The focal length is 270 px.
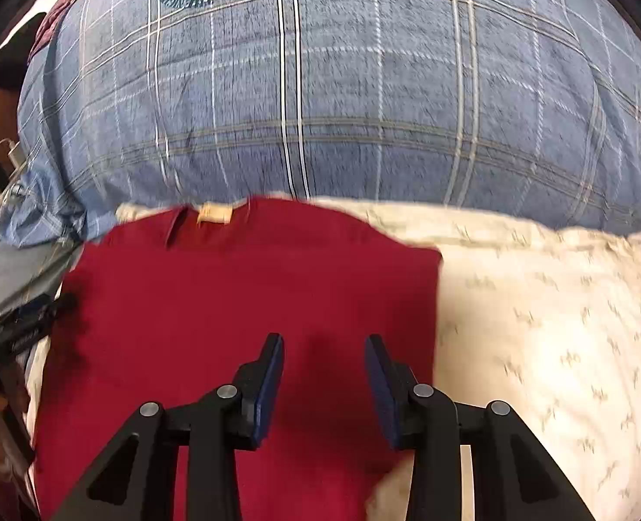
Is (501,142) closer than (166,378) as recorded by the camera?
No

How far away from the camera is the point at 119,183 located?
0.889 ft

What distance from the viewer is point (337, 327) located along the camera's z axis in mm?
160

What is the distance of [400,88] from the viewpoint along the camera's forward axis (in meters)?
0.187

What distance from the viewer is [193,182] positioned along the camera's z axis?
266 mm

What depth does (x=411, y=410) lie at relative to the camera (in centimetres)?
6.8

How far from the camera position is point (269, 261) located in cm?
20.1

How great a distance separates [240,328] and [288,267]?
57 millimetres

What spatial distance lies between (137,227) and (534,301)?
0.423 metres

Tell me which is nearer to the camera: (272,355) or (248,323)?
(272,355)

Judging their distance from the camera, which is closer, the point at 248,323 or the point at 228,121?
the point at 248,323

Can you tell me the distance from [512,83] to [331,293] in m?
0.247

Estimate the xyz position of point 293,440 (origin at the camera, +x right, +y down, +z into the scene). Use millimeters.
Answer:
(-15, 99, 123)

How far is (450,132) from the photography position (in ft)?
0.648

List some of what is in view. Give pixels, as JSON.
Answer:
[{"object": "cream leaf-print pillow", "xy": [554, 321]}]

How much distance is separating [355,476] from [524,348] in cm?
14.5

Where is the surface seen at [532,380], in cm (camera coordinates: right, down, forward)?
(14.9, 8.2, 13.0)

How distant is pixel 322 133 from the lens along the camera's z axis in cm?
22.1
